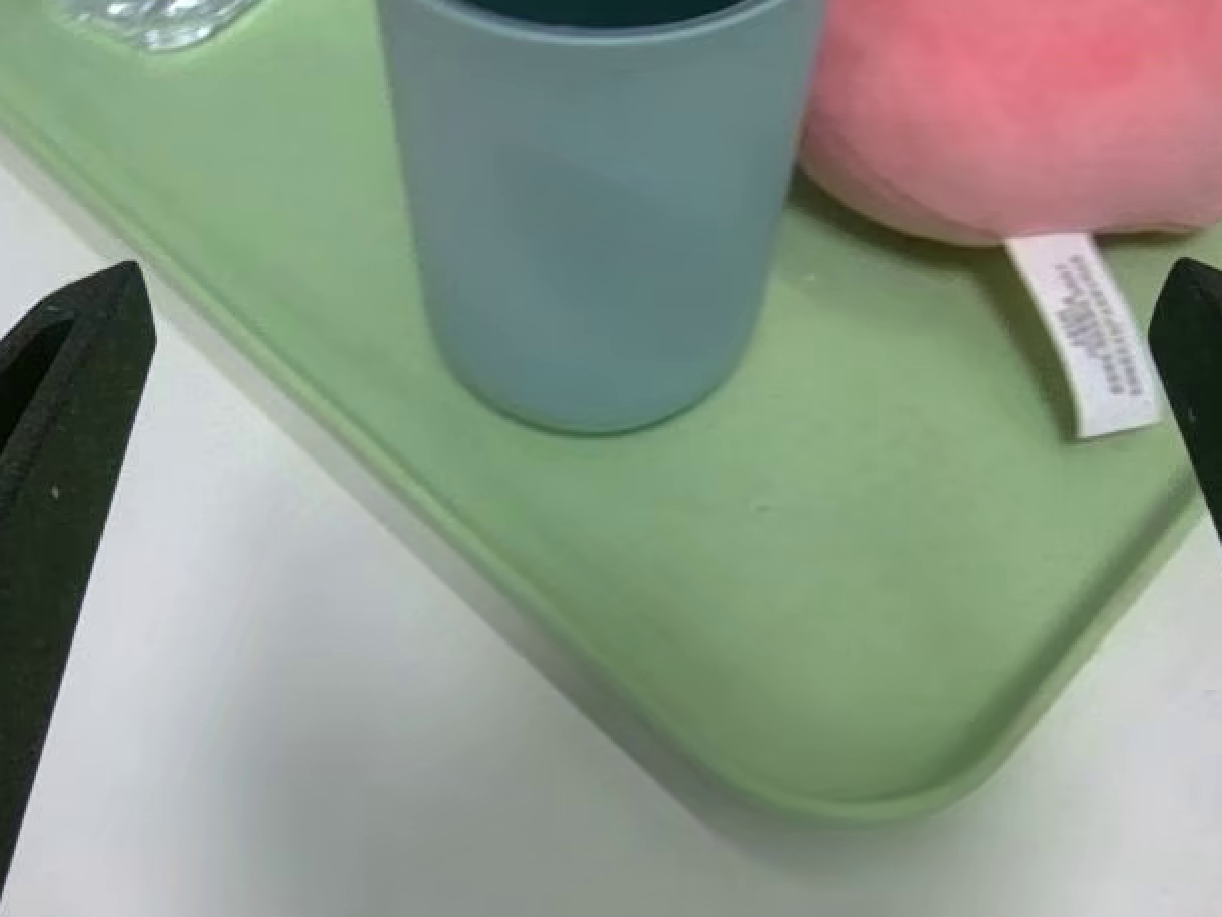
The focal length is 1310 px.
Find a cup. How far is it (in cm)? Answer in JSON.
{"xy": [595, 91], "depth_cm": 17.6}
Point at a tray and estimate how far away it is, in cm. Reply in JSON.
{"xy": [947, 594], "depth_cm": 23.7}
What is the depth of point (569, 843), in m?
0.21
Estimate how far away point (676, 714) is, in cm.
22.4
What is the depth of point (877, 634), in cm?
23.3
